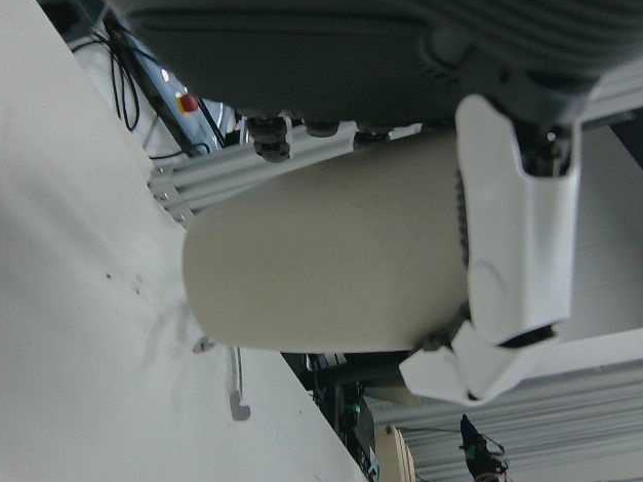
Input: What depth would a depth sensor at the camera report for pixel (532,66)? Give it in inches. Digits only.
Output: 2.6
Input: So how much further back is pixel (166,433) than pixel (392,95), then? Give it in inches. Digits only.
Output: 13.1
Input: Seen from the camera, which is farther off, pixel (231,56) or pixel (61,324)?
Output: pixel (61,324)
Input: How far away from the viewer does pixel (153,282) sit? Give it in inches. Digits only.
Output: 18.0
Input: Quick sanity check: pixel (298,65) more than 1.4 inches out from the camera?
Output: yep
